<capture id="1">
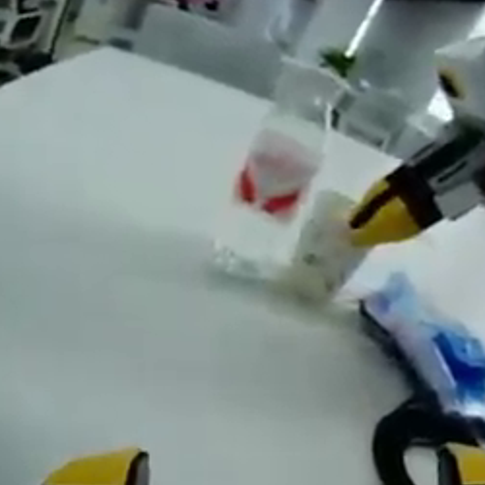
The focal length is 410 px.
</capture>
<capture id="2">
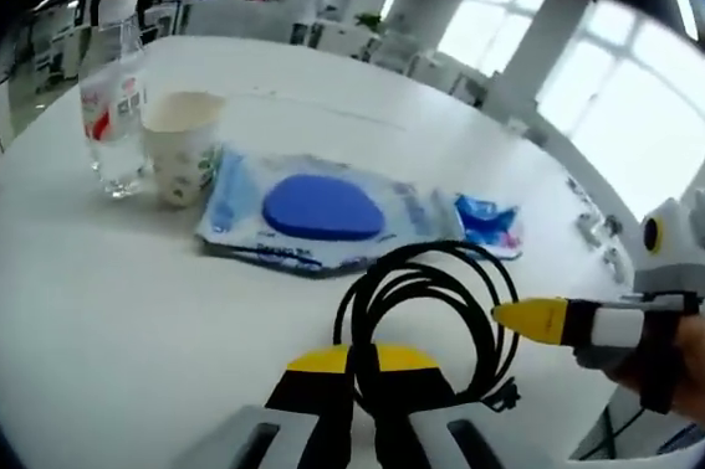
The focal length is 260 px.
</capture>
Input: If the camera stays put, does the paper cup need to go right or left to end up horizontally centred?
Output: right
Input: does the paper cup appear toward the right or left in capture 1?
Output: right
